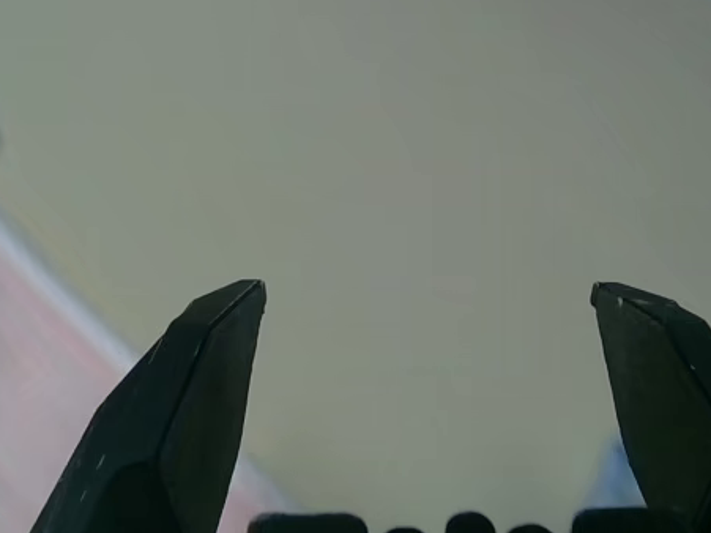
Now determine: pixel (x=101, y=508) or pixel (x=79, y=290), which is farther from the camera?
Farther: pixel (x=79, y=290)

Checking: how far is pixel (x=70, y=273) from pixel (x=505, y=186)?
~24.1 centimeters

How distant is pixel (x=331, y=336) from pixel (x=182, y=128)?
About 13.1 centimeters.

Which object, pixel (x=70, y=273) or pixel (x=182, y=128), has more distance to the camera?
Pixel (x=182, y=128) is deeper.

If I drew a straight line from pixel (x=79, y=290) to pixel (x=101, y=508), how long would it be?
It comes to 17.5 centimeters.

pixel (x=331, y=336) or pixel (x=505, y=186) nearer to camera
Pixel (x=331, y=336) is in front.

